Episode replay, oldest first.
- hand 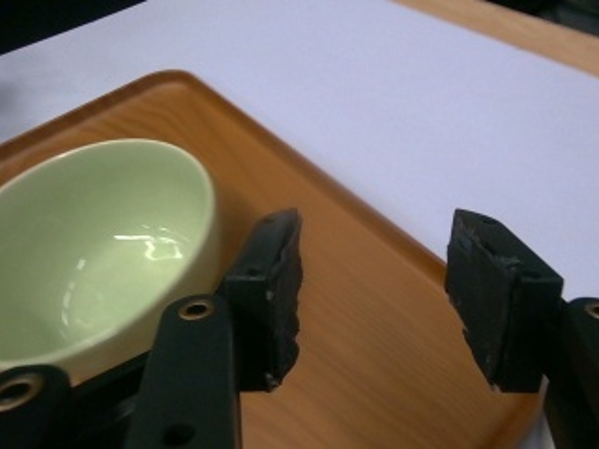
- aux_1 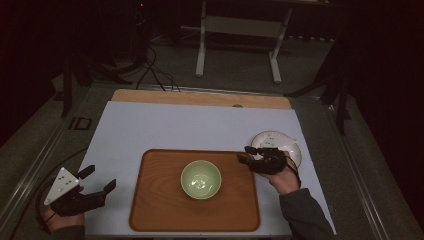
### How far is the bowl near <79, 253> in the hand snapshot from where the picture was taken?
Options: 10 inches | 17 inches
10 inches

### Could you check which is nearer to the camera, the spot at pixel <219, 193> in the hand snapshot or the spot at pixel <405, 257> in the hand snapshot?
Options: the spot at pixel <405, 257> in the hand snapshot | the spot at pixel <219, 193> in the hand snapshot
the spot at pixel <405, 257> in the hand snapshot

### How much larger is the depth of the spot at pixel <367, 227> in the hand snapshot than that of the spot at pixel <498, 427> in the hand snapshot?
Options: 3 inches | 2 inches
3 inches

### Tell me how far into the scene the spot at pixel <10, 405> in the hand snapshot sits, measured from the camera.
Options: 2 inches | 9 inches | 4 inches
2 inches

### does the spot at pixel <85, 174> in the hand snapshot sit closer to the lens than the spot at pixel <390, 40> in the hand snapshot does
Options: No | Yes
Yes

